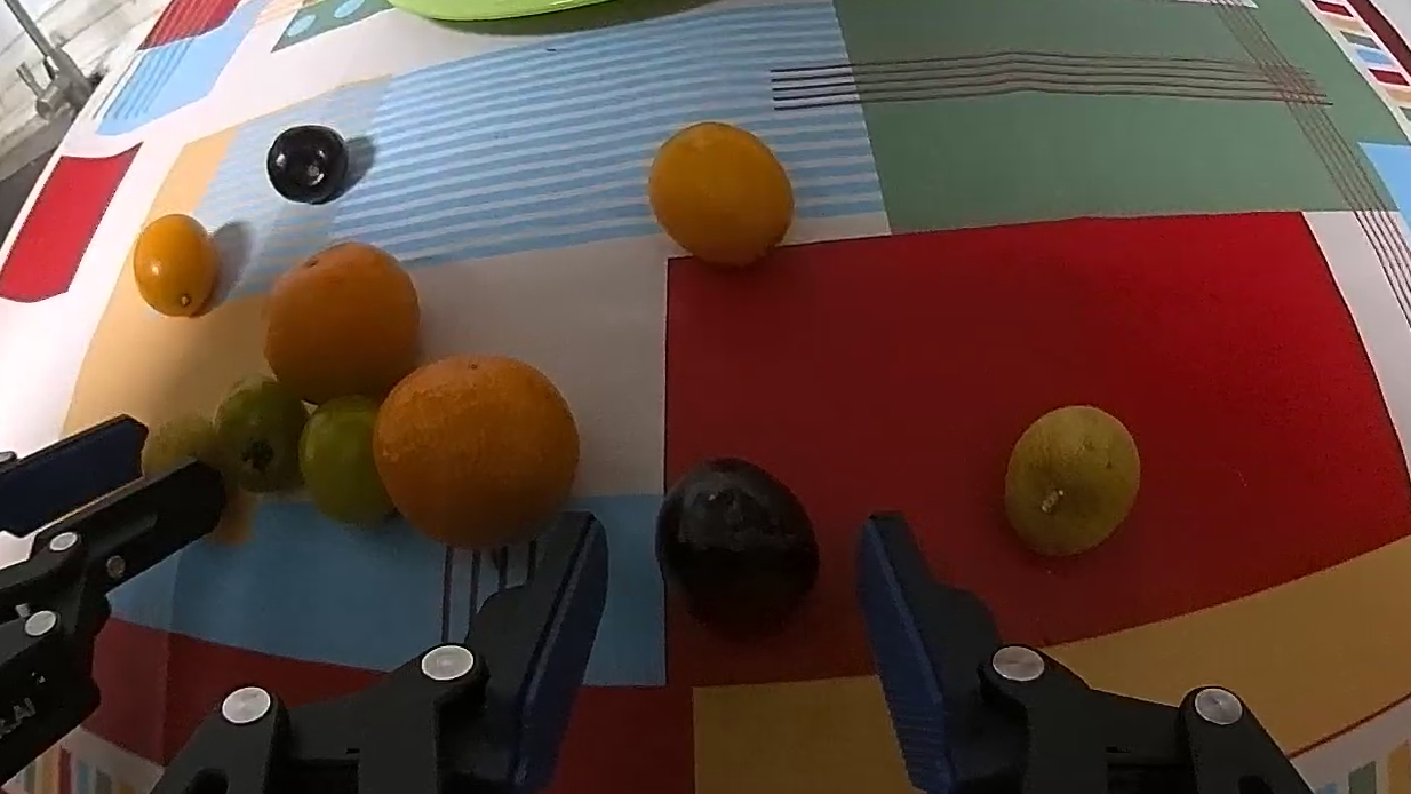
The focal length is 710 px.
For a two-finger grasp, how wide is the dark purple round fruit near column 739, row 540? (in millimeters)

approximately 26 mm

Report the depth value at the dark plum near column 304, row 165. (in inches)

approximately 7.5 in

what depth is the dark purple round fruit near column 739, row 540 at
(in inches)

approximately 4.4 in

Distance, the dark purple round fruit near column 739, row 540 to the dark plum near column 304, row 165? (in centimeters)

approximately 18.0 cm

